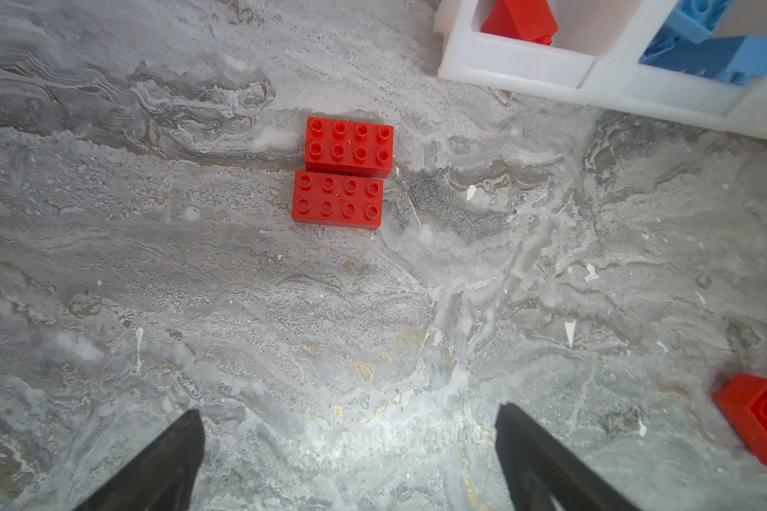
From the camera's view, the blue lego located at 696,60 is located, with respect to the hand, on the right.
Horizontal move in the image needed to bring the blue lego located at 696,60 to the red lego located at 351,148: left.
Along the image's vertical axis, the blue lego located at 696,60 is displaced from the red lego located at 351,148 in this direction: up.
